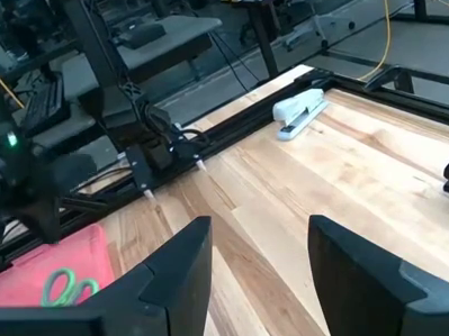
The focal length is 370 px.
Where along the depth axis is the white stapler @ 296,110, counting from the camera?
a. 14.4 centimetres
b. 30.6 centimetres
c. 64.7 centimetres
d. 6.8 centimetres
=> c
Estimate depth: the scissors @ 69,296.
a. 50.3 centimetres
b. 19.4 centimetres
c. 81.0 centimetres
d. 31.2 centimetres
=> a
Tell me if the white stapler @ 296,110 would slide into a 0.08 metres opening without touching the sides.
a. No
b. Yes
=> b
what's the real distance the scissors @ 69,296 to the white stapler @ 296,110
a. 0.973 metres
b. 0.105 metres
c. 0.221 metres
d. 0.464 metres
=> d
